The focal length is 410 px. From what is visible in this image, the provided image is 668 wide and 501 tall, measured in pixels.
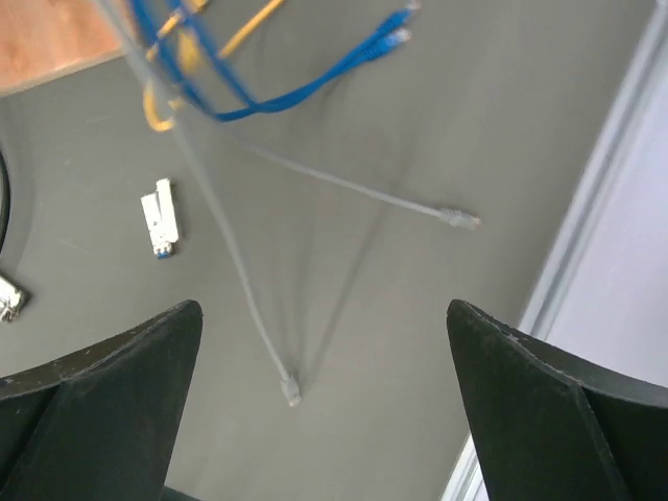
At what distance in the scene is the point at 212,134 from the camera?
37.6cm

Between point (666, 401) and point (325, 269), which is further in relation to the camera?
point (325, 269)

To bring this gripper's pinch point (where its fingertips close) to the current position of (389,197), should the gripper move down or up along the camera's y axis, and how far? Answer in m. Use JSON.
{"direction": "up", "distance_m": 0.072}

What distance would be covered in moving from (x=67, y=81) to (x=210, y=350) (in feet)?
0.914

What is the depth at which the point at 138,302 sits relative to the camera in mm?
381

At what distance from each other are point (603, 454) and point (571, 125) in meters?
0.400

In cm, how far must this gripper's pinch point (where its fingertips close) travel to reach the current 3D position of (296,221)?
24.0

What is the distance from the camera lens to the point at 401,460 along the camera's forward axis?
39.6cm

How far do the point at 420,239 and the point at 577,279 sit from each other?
0.161 m

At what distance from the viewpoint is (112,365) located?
88 millimetres

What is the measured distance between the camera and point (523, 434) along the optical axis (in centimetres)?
9.2

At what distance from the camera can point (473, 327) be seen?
0.405ft

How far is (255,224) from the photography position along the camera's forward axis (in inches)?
15.00

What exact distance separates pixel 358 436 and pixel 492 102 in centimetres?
34.3

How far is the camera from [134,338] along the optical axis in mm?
104

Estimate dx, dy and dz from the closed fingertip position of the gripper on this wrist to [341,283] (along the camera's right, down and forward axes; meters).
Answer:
(0.011, 0.008, 0.237)

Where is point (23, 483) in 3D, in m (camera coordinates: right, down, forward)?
(-0.050, 0.037, 0.065)

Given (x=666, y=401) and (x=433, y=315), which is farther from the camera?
(x=433, y=315)

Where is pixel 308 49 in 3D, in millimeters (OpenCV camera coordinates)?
(-23, -188, 374)

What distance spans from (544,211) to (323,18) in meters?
0.275

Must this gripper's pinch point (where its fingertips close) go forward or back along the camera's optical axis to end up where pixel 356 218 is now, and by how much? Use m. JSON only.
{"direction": "forward", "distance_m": 0.234}

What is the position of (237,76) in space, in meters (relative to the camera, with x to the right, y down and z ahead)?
(-0.088, -0.163, 0.373)

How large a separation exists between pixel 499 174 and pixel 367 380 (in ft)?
0.761

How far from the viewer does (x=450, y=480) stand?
400 mm

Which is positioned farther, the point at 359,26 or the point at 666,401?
the point at 359,26
